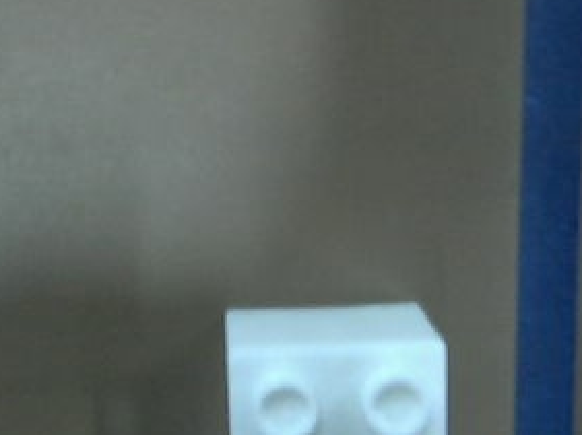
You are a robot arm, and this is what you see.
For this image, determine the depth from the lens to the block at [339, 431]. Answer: 152 mm
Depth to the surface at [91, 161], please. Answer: 159 mm
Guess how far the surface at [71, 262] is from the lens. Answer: 163 mm
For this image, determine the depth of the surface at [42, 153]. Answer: 158 mm
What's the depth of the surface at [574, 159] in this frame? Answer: 164 mm
